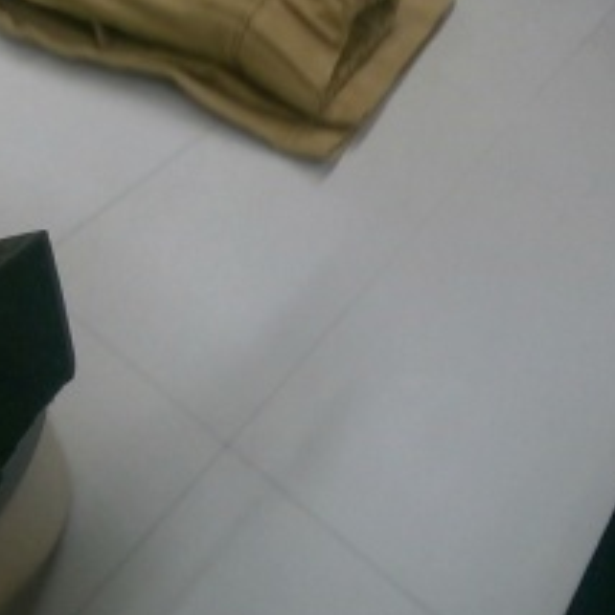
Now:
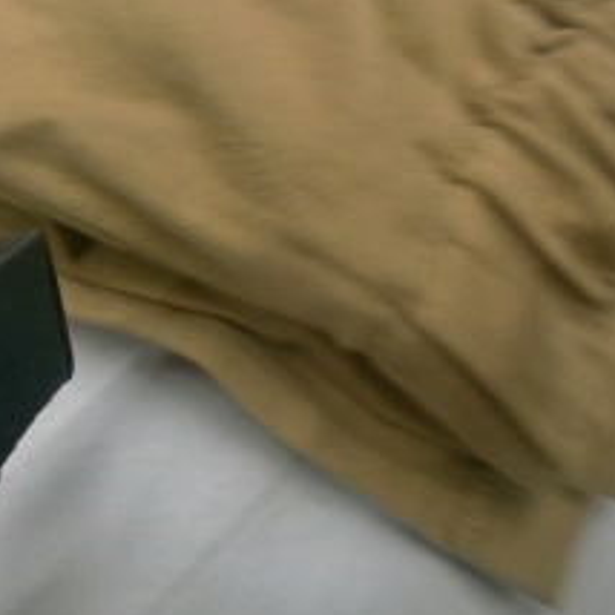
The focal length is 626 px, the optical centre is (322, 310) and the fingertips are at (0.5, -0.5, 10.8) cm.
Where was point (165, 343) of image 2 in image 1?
[151, 66]
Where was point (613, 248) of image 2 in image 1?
[336, 19]
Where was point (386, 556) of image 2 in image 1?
[255, 155]
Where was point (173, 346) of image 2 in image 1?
[157, 71]
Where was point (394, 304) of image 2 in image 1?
[244, 22]
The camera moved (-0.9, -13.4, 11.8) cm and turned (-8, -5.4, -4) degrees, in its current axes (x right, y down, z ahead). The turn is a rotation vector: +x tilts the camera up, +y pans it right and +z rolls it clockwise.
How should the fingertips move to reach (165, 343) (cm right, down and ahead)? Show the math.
In image 1: (151, 66)
Lens distortion: small
Corrected for the turn = (151, 66) rotated by (8, 5.4, 4) degrees = (225, -45)
Parallax in y = -45 - 343 = -388 px
Pixels from centre = -45 - 310 = -355 px
Depth = (focal length · move down - pixels from centre · move ahead) / parallax = (626 · (-13.4) - (-355) · 11.8) / (-388) = (-8388.4 - (-4189)) / (-388) = -4199.4 / (-388) = 10.8 cm
Right of the camera = (x - centre x) · depth / focal length = (165 - 322) · 10.8 / 626 = -2.7 cm
Down from the camera = (y - centre y) · depth / focal length = (343 - 310) · 10.8 / 626 = 0.6 cm
From the fingertips = (right, down, depth) - fingertips = (-2.7, 0.6, 10.8) - (0.5, -0.5, 10.8) = (-3.2, 1.1, 0.0) cm
Between the fingers? maybe
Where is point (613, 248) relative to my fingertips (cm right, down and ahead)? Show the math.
In image 1: (336, 19)
Lens distortion: small
Corrected for the turn = (336, 19) rotated by (8, 5.4, 4) degrees = (424, -95)
Parallax in y = -95 - 248 = -343 px
Pixels from centre = -95 - 310 = -405 px
Depth = (focal length · move down - pixels from centre · move ahead) / parallax = (626 · (-13.4) - (-405) · 11.8) / (-343) = (-8388.4 - (-4779)) / (-343) = -3609.4 / (-343) = 10.5 cm
Right of the camera = (x - centre x) · depth / focal length = (613 - 322) · 10.5 / 626 = 4.9 cm
Down from the camera = (y - centre y) · depth / focal length = (248 - 310) · 10.5 / 626 = -1.0 cm
From the fingertips = (right, down, depth) - fingertips = (4.9, -1.0, 10.5) - (0.5, -0.5, 10.8) = (4.4, -0.5, -0.3) cm
Between the fingers? maybe
